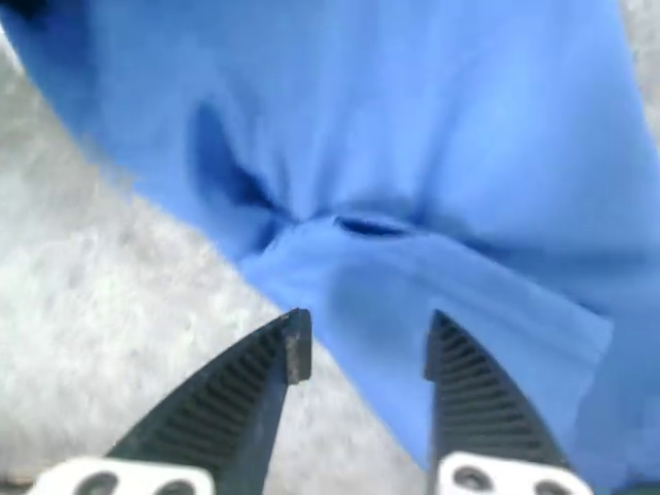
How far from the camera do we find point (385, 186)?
0.518 feet

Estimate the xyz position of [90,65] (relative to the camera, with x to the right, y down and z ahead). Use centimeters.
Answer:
(-7.1, -5.4, 14.3)

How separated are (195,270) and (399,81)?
0.10 meters

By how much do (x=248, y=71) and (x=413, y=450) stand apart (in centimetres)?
16.2

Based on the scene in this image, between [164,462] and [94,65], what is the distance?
0.12m

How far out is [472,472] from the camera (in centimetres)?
7.2

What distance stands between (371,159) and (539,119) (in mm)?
54

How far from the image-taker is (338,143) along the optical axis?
15.3 cm

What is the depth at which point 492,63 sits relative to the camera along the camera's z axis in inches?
5.70

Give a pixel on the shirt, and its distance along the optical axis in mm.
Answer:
(413,144), 153 mm

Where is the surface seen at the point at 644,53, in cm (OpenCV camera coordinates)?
(9.8, -5.8, 14.3)

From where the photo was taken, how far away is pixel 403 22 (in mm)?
141

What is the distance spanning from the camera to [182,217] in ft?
0.53

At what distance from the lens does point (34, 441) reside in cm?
20.0

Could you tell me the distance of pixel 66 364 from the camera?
185mm

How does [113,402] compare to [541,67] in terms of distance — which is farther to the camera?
[113,402]

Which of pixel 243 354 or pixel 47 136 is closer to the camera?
pixel 243 354

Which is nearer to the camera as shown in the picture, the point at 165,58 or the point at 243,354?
the point at 243,354
